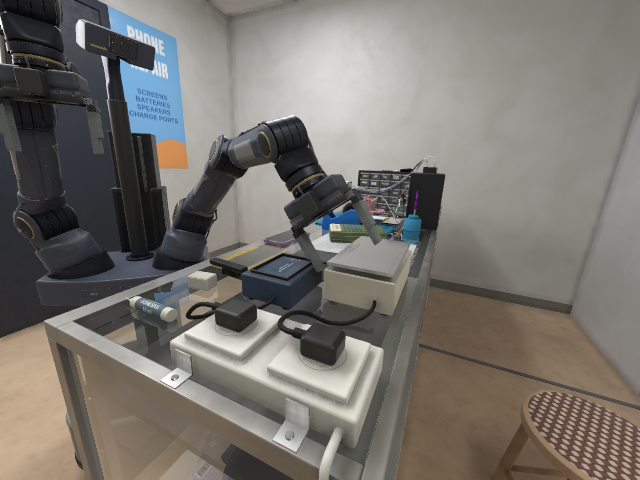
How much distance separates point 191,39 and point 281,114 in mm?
1007

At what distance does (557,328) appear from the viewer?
6.413ft

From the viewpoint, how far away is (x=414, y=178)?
3.432 ft

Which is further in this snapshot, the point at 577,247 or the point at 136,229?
the point at 577,247

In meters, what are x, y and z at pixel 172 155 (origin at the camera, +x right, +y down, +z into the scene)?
(-1.357, -0.777, 2.470)

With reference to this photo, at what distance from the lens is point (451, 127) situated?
2.216 m

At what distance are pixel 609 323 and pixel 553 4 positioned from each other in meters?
2.127

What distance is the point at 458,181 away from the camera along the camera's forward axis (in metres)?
2.283

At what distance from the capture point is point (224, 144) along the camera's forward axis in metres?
0.644

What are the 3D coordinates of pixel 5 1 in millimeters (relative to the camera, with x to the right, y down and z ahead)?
(-467, -354, 398)

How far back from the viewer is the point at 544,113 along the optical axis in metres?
1.954

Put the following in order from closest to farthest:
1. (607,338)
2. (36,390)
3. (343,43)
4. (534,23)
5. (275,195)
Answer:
(36,390), (607,338), (534,23), (343,43), (275,195)

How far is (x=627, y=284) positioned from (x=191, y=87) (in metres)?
3.612

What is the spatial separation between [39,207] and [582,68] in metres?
2.975

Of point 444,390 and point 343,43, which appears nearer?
point 444,390

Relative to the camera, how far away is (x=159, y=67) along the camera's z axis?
225.1 centimetres

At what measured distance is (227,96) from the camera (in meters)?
2.960

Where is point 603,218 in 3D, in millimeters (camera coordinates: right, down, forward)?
(2023, -153, 1916)

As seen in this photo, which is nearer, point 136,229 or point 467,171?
point 136,229

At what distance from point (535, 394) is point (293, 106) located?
282.8cm

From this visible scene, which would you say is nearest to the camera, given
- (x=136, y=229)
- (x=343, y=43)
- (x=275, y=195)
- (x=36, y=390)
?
(x=136, y=229)

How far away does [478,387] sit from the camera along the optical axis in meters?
1.394

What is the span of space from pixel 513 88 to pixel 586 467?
230.3 cm
